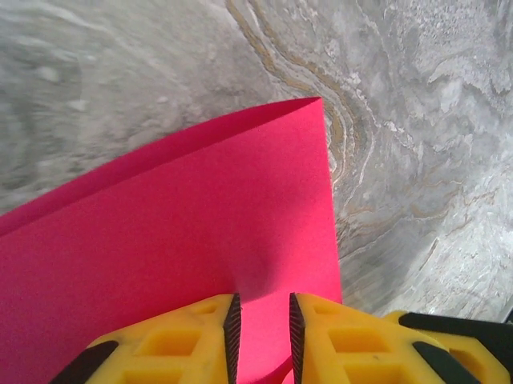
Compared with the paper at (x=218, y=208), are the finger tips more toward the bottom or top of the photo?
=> Bottom
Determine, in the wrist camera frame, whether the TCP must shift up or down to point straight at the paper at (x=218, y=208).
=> Up
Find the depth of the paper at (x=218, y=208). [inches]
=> Approx. 3.3 in
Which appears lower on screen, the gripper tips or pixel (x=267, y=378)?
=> Pixel (x=267, y=378)
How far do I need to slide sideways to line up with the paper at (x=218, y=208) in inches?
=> 0.5 in left
